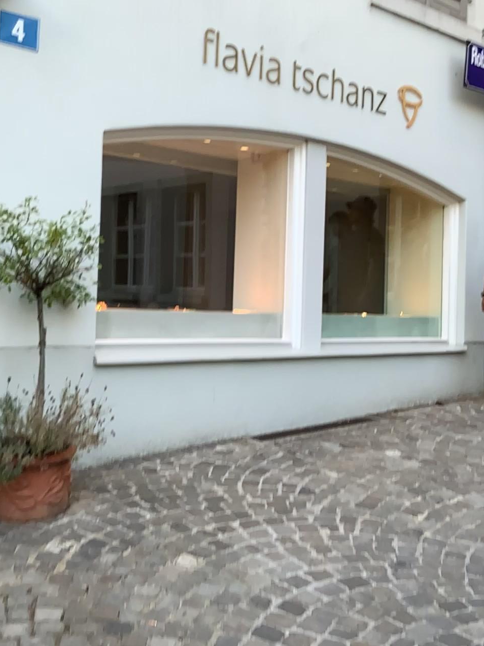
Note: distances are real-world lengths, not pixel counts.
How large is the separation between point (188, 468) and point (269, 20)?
270 centimetres

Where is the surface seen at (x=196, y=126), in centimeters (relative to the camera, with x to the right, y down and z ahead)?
(-25, -109, 447)

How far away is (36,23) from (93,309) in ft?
4.63

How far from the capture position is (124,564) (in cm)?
299

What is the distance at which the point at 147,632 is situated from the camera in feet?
8.15

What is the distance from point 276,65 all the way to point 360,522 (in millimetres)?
2772

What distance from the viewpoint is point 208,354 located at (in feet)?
15.4

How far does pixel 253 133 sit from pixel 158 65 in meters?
0.71

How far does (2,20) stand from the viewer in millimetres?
3738

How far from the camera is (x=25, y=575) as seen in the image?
2.86 metres

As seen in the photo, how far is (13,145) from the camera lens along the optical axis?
381 centimetres

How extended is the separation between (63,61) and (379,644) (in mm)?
2976

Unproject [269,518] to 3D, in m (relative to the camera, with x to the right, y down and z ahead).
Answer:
(0.12, 0.83, 3.55)

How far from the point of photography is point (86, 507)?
3.63 m

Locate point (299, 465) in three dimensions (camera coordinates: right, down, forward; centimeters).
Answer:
(30, 73, 426)

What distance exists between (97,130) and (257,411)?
6.22ft

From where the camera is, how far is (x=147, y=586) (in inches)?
110

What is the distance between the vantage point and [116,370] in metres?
4.28
